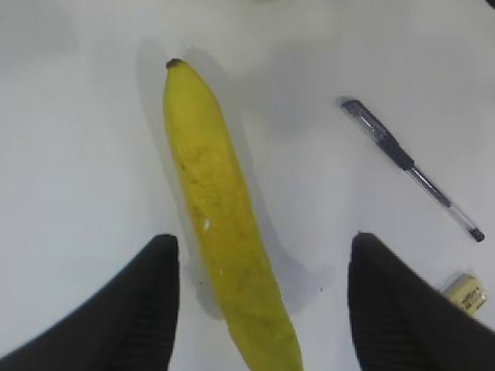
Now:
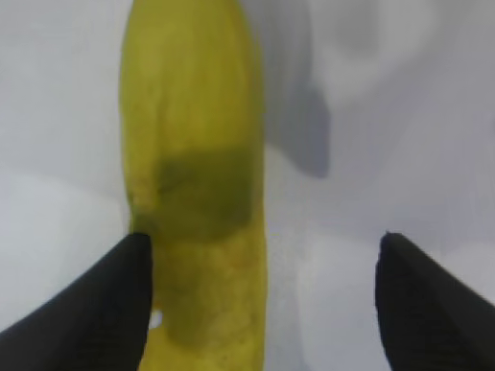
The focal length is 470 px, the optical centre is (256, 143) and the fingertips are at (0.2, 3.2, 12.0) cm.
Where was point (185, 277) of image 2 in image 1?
[215, 197]
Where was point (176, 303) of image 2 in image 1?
[214, 211]
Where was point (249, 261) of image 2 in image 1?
[240, 183]
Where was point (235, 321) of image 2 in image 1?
[241, 212]
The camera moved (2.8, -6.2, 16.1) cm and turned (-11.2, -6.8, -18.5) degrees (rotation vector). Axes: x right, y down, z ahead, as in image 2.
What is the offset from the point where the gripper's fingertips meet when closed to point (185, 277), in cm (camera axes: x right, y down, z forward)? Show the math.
Same point in image 1: (215, 197)
Lens distortion: small
Without the rotation = (215, 197) rotated by (11.2, 6.8, 18.5) degrees = (270, 99)
Shift in y = 99 - 277 = -178 px
Pixels from centre = 99 - 143 = -44 px
Depth = (focal length * move down - pixels from centre * move ahead) / shift = (470 * (-6.2) - (-44) * 16.1) / (-178) = (-2914 - (-708.4)) / (-178) = -2205.6 / (-178) = 12.4 cm
Right of the camera = (x - centre x) * depth / focal length = (185 - 256) * 12.4 / 470 = -1.9 cm
Down from the camera = (y - centre y) * depth / focal length = (277 - 143) * 12.4 / 470 = 3.5 cm
Offset = (right, down, depth) - fingertips = (-1.9, 3.5, 12.4) - (0.2, 3.2, 12.0) = (-2.1, 0.3, 0.4) cm
If I closed now, would that point be between the fingertips? maybe
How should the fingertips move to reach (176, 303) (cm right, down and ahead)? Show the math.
Same point in image 1: (214, 211)
Lens distortion: small
Without the rotation = (214, 211) rotated by (11.2, 6.8, 18.5) degrees = (265, 112)
Shift in y = 112 - 303 = -191 px
Pixels from centre = 112 - 143 = -31 px
Depth = (focal length * move down - pixels from centre * move ahead) / shift = (470 * (-6.2) - (-31) * 16.1) / (-191) = (-2914 - (-499.1)) / (-191) = -2414.9 / (-191) = 12.6 cm
Right of the camera = (x - centre x) * depth / focal length = (176 - 256) * 12.6 / 470 = -2.1 cm
Down from the camera = (y - centre y) * depth / focal length = (303 - 143) * 12.6 / 470 = 4.3 cm
Offset = (right, down, depth) - fingertips = (-2.1, 4.3, 12.6) - (0.2, 3.2, 12.0) = (-2.3, 1.1, 0.6) cm
If I closed now, would that point be between the fingertips? maybe
